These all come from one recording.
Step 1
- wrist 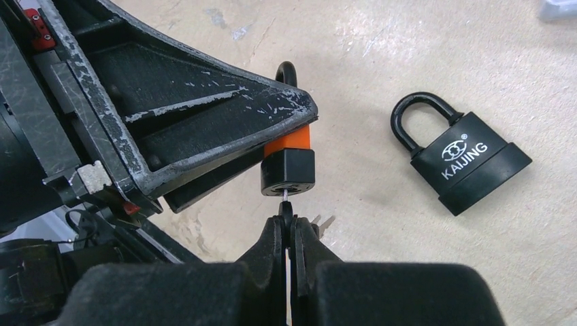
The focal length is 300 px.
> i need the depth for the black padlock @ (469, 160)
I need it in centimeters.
roughly 18.9 cm
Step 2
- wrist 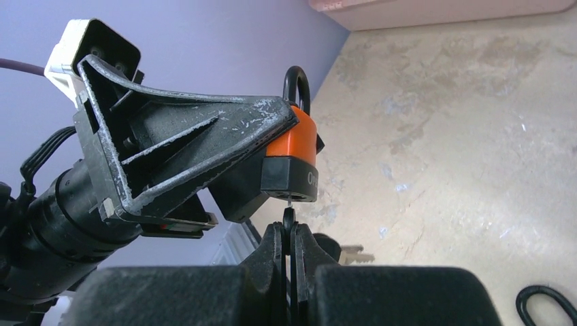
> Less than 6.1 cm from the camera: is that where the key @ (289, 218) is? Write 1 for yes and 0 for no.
0
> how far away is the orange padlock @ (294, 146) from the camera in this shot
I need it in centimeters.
roughly 13.3 cm
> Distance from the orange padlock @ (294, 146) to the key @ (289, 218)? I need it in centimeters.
roughly 3.3 cm
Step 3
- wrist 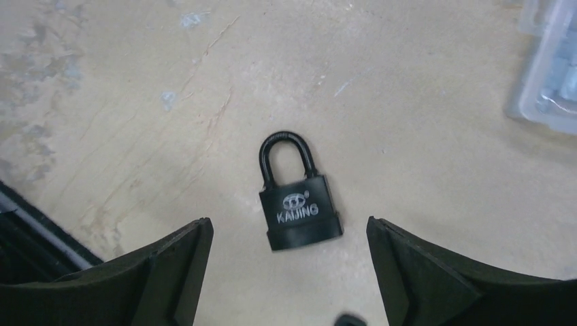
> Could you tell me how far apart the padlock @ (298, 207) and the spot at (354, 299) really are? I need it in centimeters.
roughly 9.5 cm
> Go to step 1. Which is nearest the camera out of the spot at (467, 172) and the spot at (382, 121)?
the spot at (467, 172)
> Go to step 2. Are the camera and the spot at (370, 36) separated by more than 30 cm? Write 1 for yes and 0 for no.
1
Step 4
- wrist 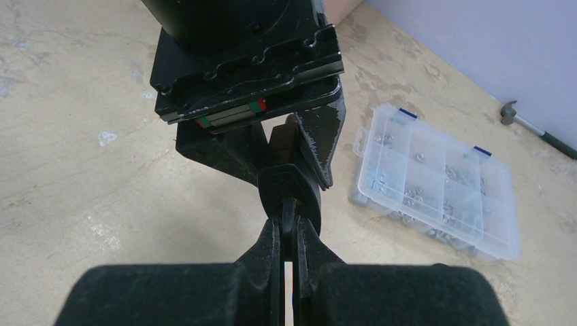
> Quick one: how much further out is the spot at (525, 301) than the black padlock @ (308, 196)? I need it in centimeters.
roughly 20.0 cm
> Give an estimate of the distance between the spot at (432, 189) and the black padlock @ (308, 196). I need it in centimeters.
roughly 23.9 cm
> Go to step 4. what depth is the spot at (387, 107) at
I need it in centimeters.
roughly 37.5 cm
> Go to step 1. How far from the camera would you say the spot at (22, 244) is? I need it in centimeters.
roughly 29.1 cm
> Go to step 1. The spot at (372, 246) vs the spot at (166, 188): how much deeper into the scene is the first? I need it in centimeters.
roughly 14.3 cm
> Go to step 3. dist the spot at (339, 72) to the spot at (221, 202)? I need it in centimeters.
roughly 14.6 cm
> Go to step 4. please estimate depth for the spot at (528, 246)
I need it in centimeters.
roughly 39.9 cm
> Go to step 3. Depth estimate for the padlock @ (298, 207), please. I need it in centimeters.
roughly 21.5 cm
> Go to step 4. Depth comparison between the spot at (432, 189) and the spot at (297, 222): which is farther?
the spot at (432, 189)
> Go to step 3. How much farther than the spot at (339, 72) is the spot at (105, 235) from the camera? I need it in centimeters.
roughly 6.9 cm
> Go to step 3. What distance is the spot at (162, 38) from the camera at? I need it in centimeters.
roughly 25.5 cm
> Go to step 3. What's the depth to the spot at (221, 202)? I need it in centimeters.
roughly 25.8 cm
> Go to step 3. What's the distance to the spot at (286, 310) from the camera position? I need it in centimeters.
roughly 25.5 cm
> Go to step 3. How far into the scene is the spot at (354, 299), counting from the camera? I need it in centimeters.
roughly 24.0 cm
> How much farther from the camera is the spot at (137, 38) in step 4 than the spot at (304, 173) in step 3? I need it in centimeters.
12.3 cm
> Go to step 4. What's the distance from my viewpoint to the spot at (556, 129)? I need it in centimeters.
roughly 53.3 cm
